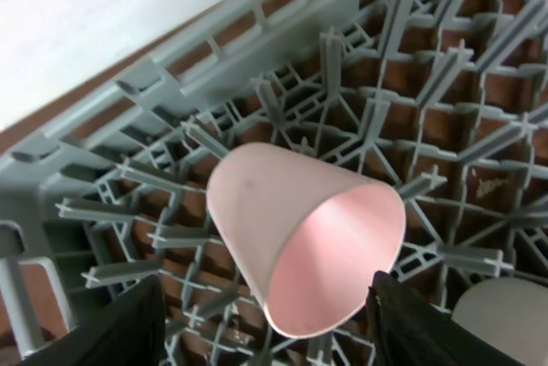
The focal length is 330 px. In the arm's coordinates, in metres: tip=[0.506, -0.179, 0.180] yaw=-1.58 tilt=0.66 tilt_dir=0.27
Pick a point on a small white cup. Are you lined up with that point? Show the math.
Small white cup: at (528, 320)
Going straight down, the gripper lands at: (308, 270)
Offset right in the image ≈ 0.124 m
Offset up in the image ≈ -0.022 m
Image right, in the arm's axes = (cos(yaw), sin(yaw)) = (cos(-1.58), sin(-1.58)) = (-0.009, -1.000)
Image up, in the arm's axes = (-sin(yaw), cos(yaw)) = (1.000, -0.009)
Move = offset right × image right + offset up × image up = 0.124 × (-0.009, -1.000) + (-0.022) × (1.000, -0.009) = (-0.023, -0.124) m
New position = tip + move = (0.506, -0.179) + (-0.023, -0.124) = (0.483, -0.303) m
Length of the move = √((-0.023)² + (-0.124)²) = 0.126 m
Lined up (within 0.02 m)? 0.126 ≥ 0.02, so no
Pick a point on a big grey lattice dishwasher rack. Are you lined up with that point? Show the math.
Big grey lattice dishwasher rack: at (62, 183)
Going straight down, the gripper lands at: (308, 270)
Offset right in the image ≈ -0.206 m
Offset up in the image ≈ 0.070 m
Image right, in the arm's axes = (cos(yaw), sin(yaw)) = (cos(-1.58), sin(-1.58)) = (-0.009, -1.000)
Image up, in the arm's axes = (-sin(yaw), cos(yaw)) = (1.000, -0.009)
Move = offset right × image right + offset up × image up = -0.206 × (-0.009, -1.000) + 0.070 × (1.000, -0.009) = (0.072, 0.205) m
New position = tip + move = (0.506, -0.179) + (0.072, 0.205) = (0.578, 0.026) m
Length of the move = √(0.072² + 0.205²) = 0.217 m
Lined up (within 0.02 m)? 0.217 ≥ 0.02, so no
